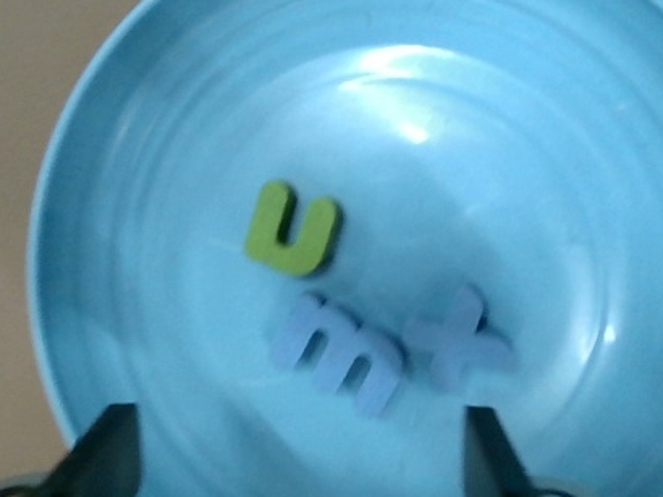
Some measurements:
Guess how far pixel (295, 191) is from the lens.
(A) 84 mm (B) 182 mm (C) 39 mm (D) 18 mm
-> (B)
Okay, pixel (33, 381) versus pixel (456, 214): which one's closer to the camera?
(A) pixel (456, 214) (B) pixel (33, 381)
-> (A)
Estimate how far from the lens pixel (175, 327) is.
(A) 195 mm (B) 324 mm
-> (A)
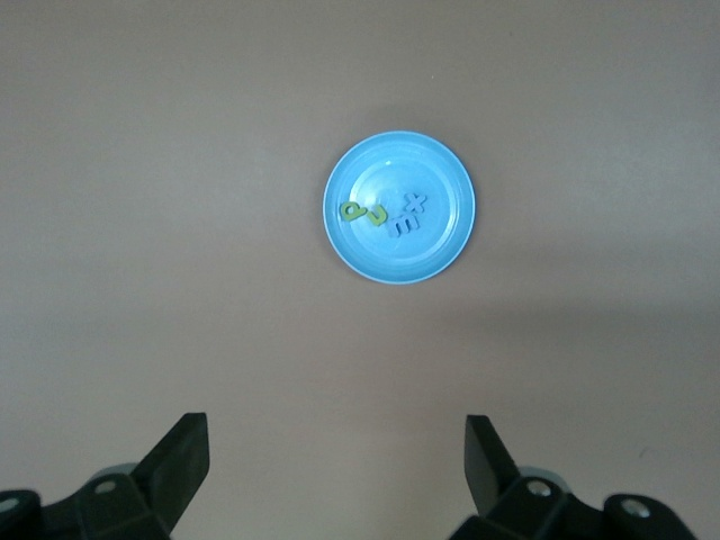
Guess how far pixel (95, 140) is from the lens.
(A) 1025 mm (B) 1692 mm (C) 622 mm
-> (C)
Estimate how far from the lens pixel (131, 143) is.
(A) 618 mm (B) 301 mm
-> (A)
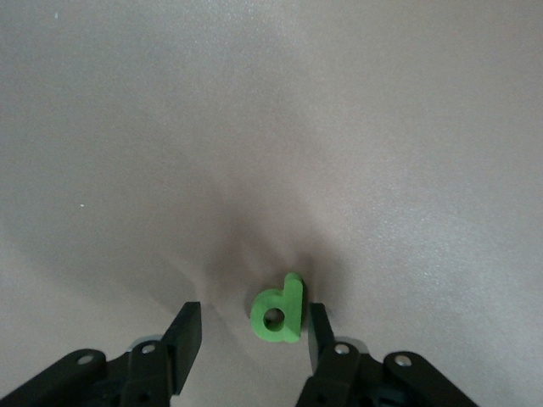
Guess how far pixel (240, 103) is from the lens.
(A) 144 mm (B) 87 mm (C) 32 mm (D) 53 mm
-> (A)
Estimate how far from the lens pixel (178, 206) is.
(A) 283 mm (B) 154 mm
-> (B)
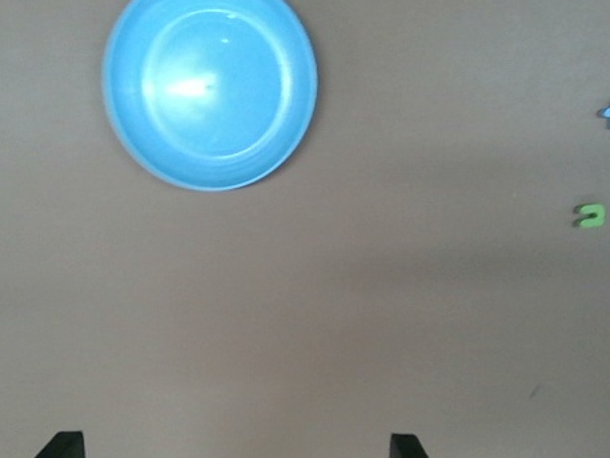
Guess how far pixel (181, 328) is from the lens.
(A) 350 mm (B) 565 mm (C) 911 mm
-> (B)
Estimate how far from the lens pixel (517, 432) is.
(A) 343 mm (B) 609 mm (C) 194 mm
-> (B)
